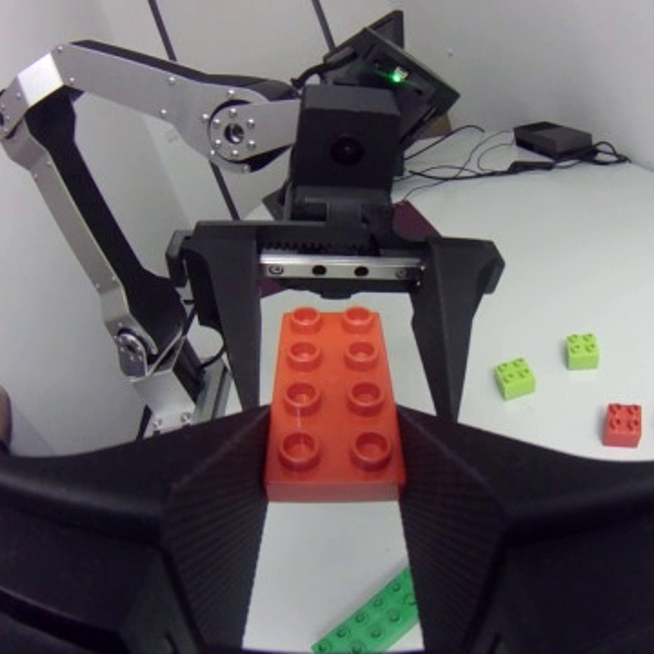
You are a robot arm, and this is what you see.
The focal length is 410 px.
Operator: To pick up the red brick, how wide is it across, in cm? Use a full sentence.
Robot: The span of the red brick from edge to edge is 3.1 cm.
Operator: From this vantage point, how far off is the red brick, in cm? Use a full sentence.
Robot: From the viewpoint of this photo, the red brick is 10.4 cm away.
